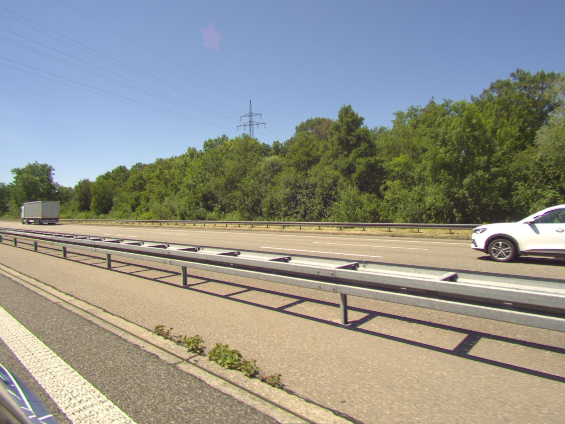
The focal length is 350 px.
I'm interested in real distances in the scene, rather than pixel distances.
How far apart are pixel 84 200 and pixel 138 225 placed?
36.8 m

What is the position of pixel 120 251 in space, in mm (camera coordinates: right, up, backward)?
(-3871, -911, -8641)

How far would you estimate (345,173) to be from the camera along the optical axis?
33525 mm

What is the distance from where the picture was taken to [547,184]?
69.5 feet

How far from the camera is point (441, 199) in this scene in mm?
23624

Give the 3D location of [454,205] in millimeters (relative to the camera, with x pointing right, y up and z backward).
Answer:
(11605, 417, -23281)

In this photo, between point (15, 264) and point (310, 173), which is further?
point (310, 173)

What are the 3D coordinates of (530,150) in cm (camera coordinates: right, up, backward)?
(1649, 395, -2276)

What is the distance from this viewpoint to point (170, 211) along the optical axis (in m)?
48.5

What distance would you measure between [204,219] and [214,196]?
13.5ft

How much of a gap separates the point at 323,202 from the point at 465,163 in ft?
41.0

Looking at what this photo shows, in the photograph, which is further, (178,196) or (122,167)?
(122,167)

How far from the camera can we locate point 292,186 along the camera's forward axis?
33.7 metres

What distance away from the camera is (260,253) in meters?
13.0

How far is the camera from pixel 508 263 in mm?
9720

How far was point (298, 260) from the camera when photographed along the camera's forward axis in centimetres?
1080

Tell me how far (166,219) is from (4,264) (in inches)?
1446

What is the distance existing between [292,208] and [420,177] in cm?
1189

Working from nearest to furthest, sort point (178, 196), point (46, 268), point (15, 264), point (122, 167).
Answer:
point (46, 268), point (15, 264), point (178, 196), point (122, 167)

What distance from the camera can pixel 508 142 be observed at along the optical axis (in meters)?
25.8

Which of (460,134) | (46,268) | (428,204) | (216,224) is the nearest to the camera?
(46,268)

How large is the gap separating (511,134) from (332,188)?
14388 mm

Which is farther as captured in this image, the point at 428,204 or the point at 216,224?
the point at 216,224
